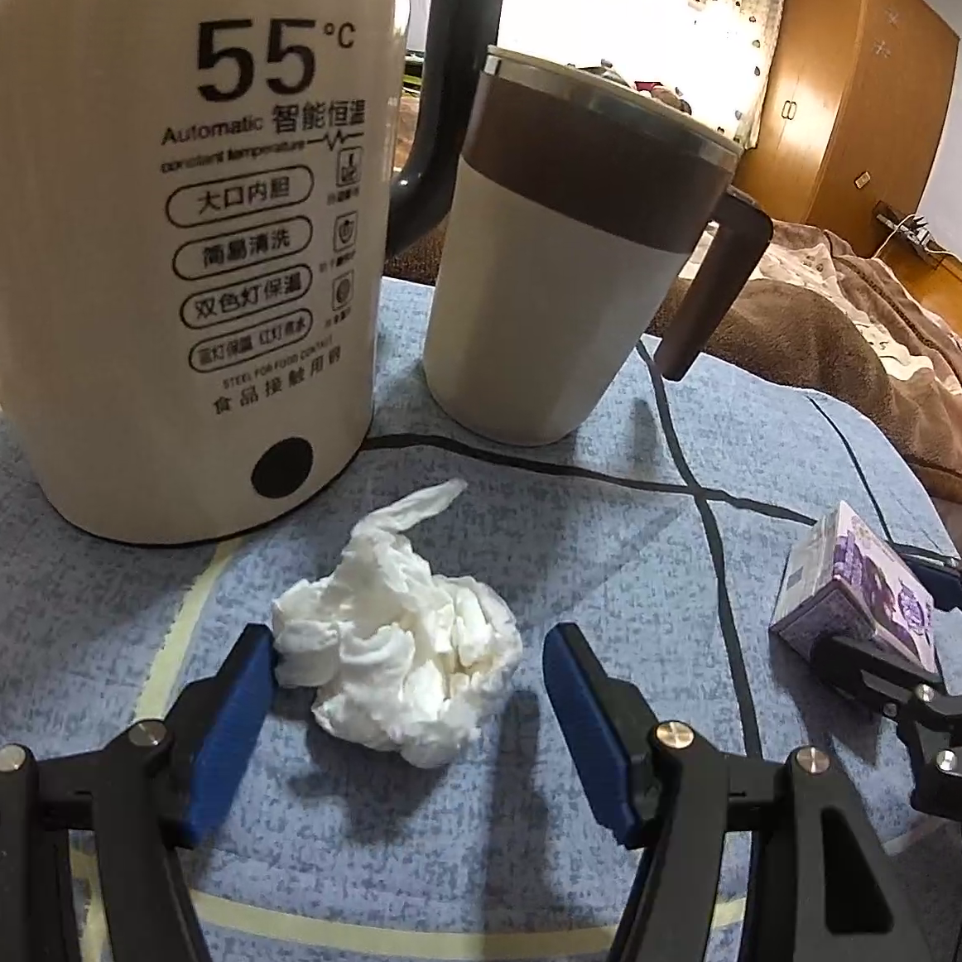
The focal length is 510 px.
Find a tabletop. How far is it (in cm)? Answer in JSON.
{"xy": [2, 594], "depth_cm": 11.6}
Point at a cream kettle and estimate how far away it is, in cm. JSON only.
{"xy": [160, 246], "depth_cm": 8.0}
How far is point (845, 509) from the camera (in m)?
0.143
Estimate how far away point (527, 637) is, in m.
0.135
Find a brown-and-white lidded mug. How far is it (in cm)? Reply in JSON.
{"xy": [574, 262], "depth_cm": 12.8}
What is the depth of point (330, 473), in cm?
16.2
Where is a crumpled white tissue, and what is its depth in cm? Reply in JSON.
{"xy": [396, 651], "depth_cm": 9.8}
